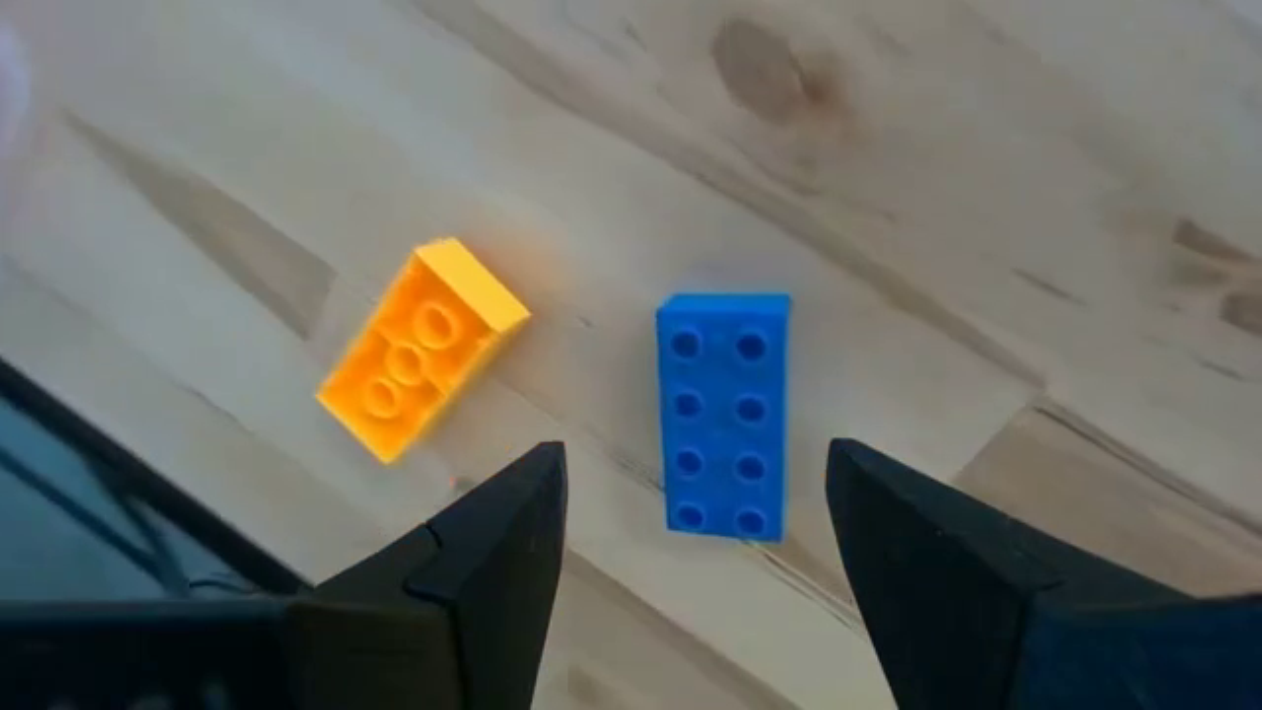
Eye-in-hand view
[request] how far is the yellow-orange brick seen at column 420, row 350 from the blue brick seen at column 720, row 413 in real life
Measure in cm. Just the number.
[reply] 8.4
[request] need width of the yellow-orange brick seen at column 420, row 350
Measure in cm. Just the number.
[reply] 3.2
